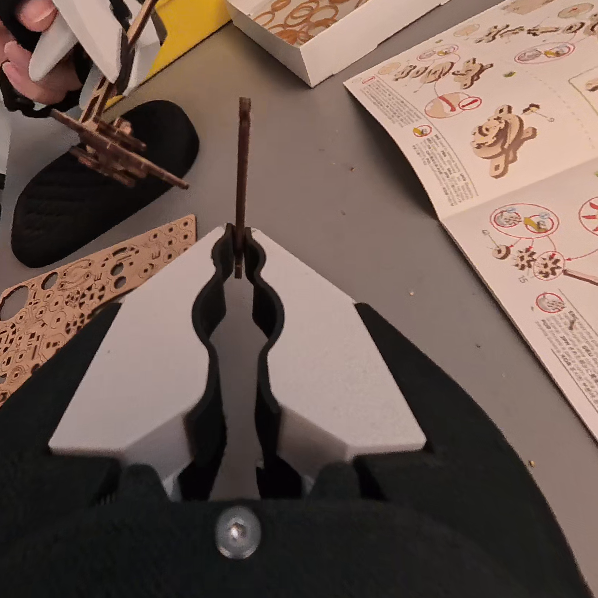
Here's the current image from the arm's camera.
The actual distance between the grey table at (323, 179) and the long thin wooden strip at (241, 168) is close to 13.8 centimeters.
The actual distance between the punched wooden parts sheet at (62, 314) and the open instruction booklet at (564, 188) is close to 29.4 centimeters.
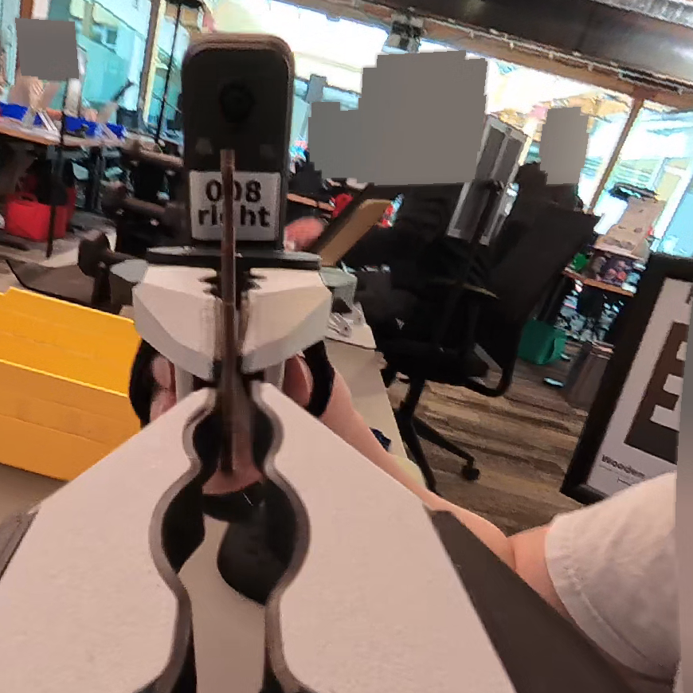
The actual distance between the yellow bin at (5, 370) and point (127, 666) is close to 49.5 centimeters.
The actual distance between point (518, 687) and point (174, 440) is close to 6.5 centimeters.
